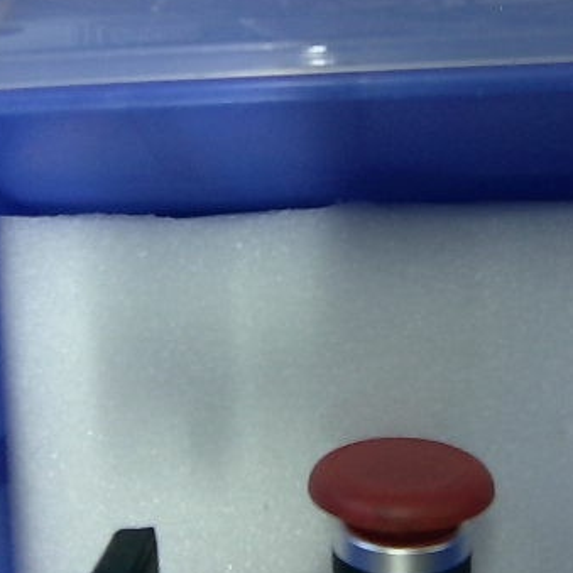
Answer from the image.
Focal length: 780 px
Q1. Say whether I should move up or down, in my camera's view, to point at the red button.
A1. up

